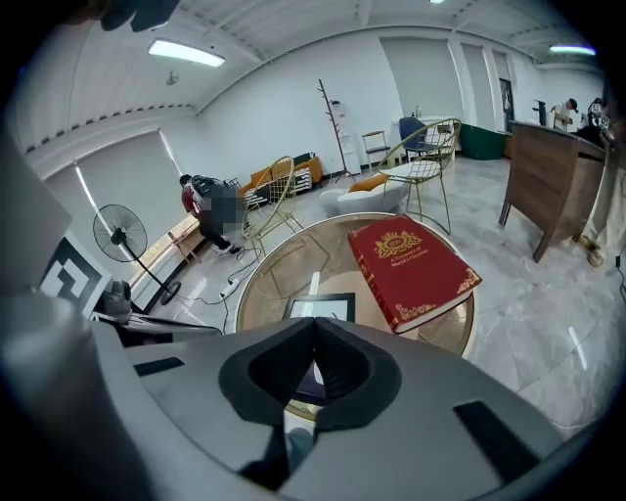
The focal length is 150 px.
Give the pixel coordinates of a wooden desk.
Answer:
[554,165]

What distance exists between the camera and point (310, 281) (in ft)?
2.116

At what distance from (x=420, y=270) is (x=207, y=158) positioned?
424.4cm

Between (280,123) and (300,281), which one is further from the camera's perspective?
(280,123)

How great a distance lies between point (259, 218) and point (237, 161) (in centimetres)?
187.5

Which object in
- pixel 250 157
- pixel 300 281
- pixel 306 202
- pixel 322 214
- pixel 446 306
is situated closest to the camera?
pixel 446 306

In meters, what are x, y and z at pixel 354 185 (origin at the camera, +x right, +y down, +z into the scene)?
(0.338, -0.483, 1.154)

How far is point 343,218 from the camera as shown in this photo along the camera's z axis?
57.2 centimetres

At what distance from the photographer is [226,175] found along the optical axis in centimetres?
325.2

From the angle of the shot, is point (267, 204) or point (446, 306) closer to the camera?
point (446, 306)

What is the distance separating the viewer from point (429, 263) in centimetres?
23.0

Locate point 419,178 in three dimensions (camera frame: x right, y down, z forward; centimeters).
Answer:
(53.3, -33.0, 62.1)

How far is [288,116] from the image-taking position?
7.690 feet

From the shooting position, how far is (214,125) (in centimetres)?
252.0

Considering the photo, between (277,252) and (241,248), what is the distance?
1476mm

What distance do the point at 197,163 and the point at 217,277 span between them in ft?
9.331

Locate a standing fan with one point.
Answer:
(121, 241)

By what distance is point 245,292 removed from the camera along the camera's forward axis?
432 mm

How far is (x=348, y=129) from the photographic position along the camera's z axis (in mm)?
2202

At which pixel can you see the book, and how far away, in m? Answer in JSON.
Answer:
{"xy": [416, 270], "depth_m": 0.233}
